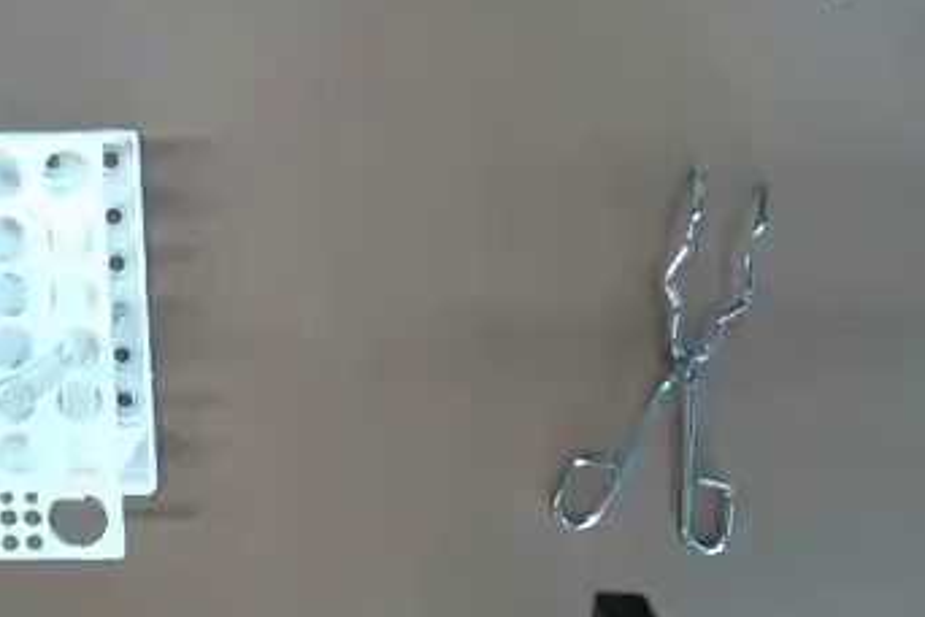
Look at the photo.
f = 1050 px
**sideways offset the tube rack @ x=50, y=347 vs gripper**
Approximately 0.150 m left.

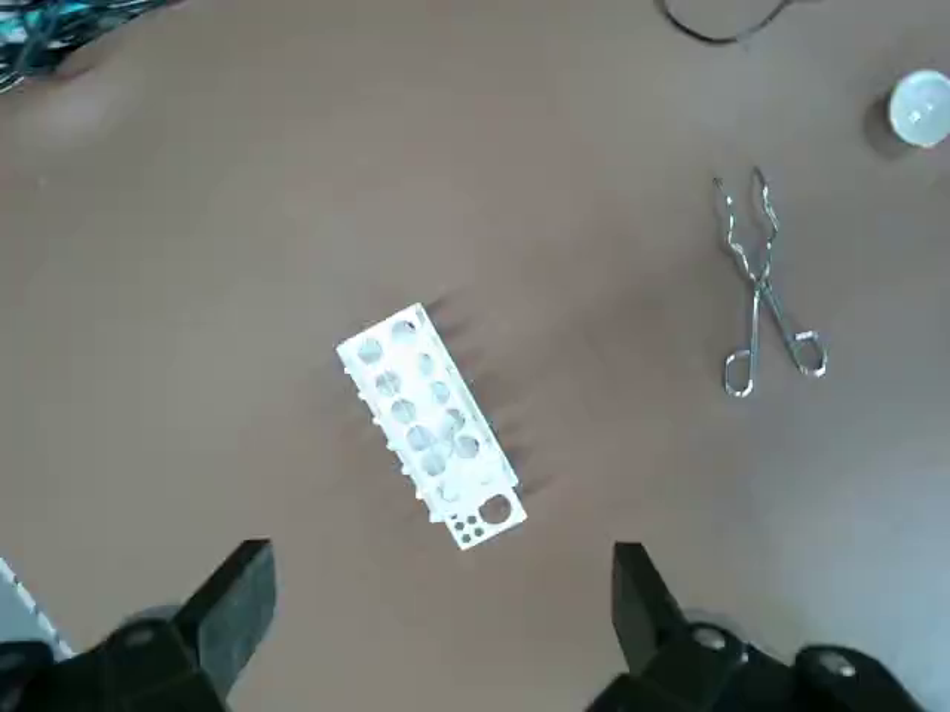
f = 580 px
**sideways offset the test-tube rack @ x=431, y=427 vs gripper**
Approximately 0.040 m left.

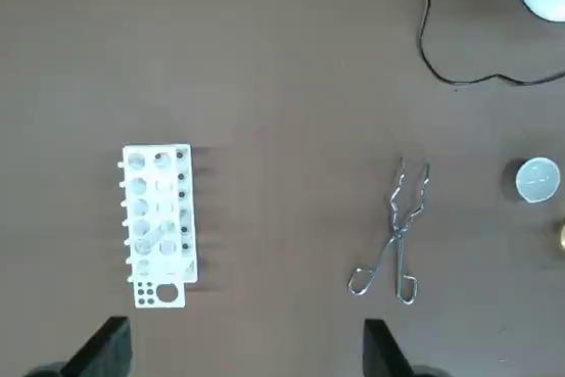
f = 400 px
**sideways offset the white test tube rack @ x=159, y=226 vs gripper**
Approximately 0.147 m left.

